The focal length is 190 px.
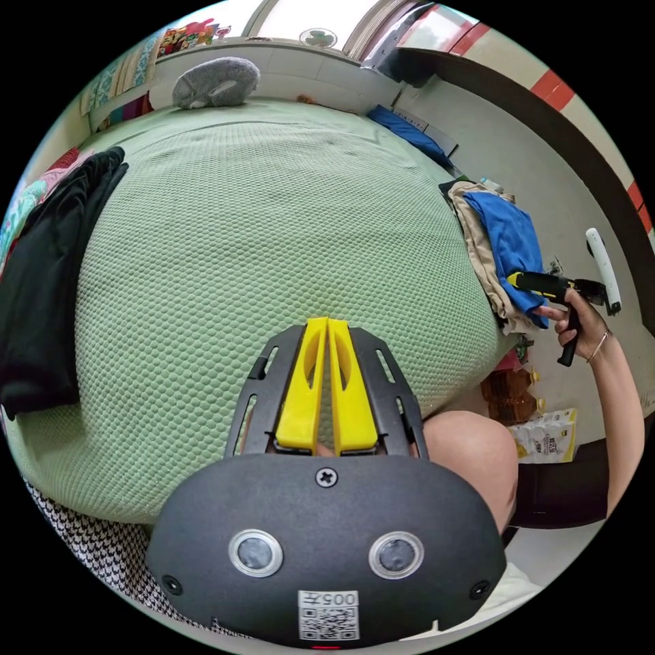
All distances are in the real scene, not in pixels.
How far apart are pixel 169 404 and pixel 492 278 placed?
0.445m

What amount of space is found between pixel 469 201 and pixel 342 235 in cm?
32.5

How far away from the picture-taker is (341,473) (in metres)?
0.047

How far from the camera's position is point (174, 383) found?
0.353 feet

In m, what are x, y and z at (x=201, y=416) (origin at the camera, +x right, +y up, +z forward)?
(-0.091, -0.060, 0.108)

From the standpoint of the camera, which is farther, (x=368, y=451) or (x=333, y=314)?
(x=333, y=314)

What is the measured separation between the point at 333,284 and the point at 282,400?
125mm

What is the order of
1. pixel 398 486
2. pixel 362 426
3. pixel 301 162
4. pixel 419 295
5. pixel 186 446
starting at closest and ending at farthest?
pixel 398 486 < pixel 362 426 < pixel 186 446 < pixel 419 295 < pixel 301 162

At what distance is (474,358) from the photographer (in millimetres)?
212

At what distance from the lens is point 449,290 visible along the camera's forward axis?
22.3 centimetres

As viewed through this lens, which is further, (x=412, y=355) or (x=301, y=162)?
(x=301, y=162)

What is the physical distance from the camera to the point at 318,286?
169 mm

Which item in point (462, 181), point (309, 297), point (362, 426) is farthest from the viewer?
point (462, 181)

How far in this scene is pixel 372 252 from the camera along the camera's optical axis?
0.674 feet

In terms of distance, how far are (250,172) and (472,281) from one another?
14.93 inches

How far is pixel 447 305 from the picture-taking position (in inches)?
8.37

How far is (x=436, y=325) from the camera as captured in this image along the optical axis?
19.6 centimetres

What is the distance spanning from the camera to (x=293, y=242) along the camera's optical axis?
17.9 cm

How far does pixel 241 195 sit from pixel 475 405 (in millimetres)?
1231

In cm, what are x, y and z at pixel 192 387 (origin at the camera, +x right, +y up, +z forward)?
(-9.9, -4.1, 11.1)

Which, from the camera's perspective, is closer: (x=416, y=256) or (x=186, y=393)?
(x=186, y=393)

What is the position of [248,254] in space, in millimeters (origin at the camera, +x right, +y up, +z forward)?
(-78, 71, 160)

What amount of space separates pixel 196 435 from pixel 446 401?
24.9 cm
